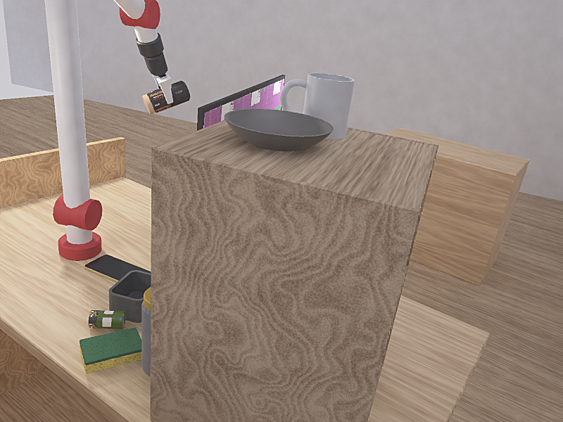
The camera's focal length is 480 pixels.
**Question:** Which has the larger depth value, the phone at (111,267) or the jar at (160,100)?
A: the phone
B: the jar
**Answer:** B

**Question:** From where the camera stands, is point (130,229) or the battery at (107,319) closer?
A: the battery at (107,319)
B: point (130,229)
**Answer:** A

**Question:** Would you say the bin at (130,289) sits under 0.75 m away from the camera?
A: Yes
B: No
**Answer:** B

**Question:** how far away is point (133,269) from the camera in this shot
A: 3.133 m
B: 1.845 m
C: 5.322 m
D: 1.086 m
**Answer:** D

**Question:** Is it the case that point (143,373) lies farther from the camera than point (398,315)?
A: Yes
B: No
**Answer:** B

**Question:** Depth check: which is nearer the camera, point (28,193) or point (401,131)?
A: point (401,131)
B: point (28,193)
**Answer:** B

